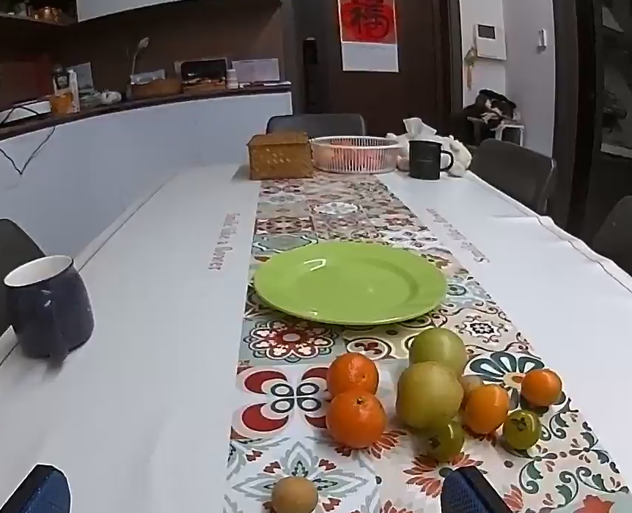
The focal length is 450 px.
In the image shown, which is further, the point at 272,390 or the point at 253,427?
the point at 272,390

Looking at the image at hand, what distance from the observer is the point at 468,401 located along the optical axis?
30.7cm

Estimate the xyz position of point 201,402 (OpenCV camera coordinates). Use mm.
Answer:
(-91, 115, 336)

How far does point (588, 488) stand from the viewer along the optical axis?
0.242 m

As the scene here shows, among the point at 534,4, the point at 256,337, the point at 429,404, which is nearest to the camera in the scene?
the point at 429,404

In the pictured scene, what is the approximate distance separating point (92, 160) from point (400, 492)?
1.903m

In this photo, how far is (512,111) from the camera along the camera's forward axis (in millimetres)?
2239

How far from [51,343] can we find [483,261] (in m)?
0.554

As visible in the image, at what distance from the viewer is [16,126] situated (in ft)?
3.891

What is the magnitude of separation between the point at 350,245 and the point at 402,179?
23.19 inches

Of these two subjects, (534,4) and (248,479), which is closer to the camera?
(248,479)

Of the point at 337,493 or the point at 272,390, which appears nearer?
the point at 337,493

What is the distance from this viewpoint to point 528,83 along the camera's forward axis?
6.914 ft

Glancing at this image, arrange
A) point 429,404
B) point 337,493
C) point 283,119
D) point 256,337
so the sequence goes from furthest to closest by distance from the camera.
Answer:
point 283,119 > point 256,337 > point 429,404 > point 337,493

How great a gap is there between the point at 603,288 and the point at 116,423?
624 mm

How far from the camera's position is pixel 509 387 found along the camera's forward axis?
352 mm

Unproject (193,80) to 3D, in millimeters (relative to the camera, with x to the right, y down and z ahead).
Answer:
(-591, -923, 2139)

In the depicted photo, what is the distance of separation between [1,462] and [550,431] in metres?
0.432

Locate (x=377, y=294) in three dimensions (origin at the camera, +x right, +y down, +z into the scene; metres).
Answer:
(0.070, 0.041, 0.506)

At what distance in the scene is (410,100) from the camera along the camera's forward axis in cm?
257.9

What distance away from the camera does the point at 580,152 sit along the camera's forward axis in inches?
74.50

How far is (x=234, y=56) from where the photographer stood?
2.235m

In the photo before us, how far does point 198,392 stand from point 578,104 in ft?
7.121
